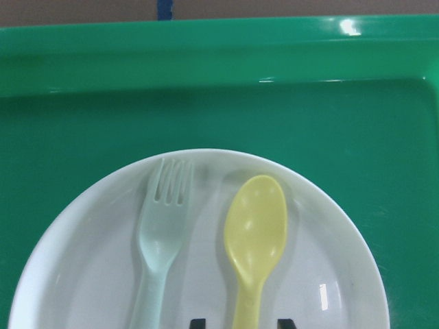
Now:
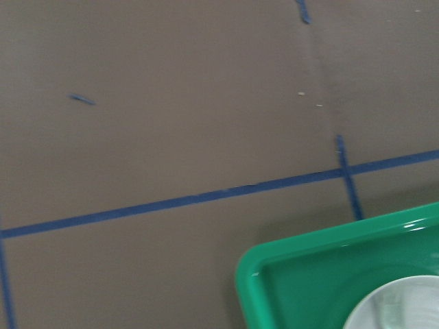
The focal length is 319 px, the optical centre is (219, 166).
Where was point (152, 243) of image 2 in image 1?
out of view
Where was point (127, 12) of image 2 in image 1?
out of view
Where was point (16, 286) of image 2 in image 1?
out of view
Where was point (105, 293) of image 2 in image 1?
out of view
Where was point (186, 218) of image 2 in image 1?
out of view
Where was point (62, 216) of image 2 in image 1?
out of view
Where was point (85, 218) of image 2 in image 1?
out of view
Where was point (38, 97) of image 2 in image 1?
out of view
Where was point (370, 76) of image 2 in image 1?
out of view
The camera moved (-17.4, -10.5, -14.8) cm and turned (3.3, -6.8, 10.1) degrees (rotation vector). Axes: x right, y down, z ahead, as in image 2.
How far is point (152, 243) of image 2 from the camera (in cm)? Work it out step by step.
Match in image 1: out of view, so can't triangulate
Estimated depth ≈ 35.1 cm
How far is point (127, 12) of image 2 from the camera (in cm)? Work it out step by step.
Match in image 1: out of view, so can't triangulate
Estimated depth ≈ 38.6 cm
